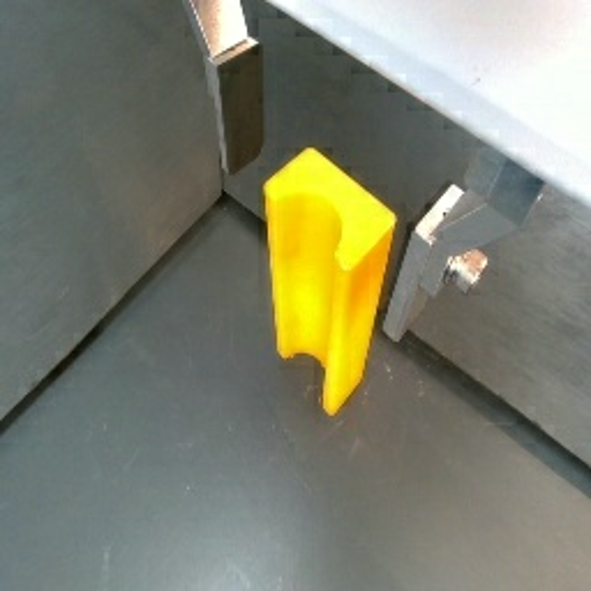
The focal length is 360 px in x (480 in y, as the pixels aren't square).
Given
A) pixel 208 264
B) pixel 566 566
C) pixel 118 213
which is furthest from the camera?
pixel 208 264

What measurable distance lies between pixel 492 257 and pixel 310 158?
11.5cm

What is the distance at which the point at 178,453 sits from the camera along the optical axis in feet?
0.66

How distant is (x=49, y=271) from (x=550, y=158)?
24.5 centimetres

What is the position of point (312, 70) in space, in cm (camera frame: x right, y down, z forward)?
(1.6, -11.6, 24.4)

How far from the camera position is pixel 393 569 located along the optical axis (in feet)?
0.57

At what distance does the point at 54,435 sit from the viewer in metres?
0.21

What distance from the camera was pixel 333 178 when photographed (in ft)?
0.49

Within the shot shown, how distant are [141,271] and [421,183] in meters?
0.19

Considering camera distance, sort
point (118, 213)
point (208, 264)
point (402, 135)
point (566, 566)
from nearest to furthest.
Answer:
point (566, 566) → point (402, 135) → point (118, 213) → point (208, 264)

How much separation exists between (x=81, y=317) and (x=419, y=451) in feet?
0.69

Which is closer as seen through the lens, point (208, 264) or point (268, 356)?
point (268, 356)

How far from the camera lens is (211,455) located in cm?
20.0

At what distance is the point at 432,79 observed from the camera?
0.07 m

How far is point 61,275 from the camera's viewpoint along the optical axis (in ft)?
0.72

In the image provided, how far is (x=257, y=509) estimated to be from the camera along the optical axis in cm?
18.7

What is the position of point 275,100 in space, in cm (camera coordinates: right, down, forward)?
(-0.9, -10.6, 25.8)

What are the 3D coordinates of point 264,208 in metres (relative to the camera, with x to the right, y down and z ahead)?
(-0.018, -0.049, 0.266)

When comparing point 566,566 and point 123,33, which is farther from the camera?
point 123,33

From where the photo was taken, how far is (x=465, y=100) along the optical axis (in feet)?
0.23

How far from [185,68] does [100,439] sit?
7.86 inches

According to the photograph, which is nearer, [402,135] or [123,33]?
[402,135]

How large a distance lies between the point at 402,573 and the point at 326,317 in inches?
3.97
